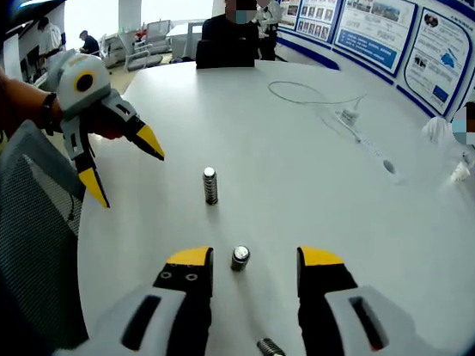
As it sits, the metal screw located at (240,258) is 0.06 metres tall.
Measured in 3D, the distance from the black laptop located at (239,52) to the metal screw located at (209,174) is 0.59 metres.
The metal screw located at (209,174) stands 0.06 metres high.
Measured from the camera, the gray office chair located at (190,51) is 1.30 metres away.
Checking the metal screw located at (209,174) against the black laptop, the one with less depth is the metal screw.
